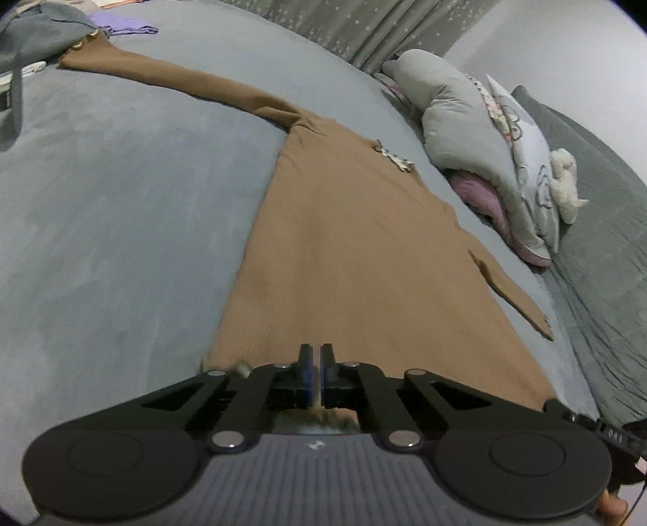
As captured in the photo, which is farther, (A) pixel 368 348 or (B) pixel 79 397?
(A) pixel 368 348

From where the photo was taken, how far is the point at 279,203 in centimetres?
25.7

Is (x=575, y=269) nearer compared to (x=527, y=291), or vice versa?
(x=527, y=291)

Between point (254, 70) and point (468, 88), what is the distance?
74.1 centimetres

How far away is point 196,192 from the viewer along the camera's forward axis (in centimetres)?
22.0

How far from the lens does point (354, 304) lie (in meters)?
0.229

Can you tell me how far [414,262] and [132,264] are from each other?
269 millimetres

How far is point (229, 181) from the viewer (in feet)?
0.817

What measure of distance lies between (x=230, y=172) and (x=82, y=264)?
159 millimetres

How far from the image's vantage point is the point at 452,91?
768mm

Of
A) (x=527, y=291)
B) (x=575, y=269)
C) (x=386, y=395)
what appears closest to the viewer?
(x=386, y=395)

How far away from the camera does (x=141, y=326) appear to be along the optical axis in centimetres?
14.3

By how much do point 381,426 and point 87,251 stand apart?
18.0 cm

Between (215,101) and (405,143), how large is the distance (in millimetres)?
566

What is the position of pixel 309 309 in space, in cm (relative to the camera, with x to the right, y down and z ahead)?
(-0.5, 2.0, 20.5)

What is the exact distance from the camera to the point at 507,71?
5.116 feet

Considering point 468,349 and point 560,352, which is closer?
point 468,349

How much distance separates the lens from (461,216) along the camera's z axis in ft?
2.046

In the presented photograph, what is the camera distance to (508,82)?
60.58 inches

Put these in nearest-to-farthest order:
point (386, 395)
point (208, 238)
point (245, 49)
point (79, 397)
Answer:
point (386, 395), point (79, 397), point (208, 238), point (245, 49)

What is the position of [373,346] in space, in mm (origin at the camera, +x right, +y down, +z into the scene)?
(40, 48, 212)

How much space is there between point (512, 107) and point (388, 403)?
1.206m

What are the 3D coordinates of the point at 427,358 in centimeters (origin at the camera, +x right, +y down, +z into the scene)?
(9.1, 6.5, 23.5)
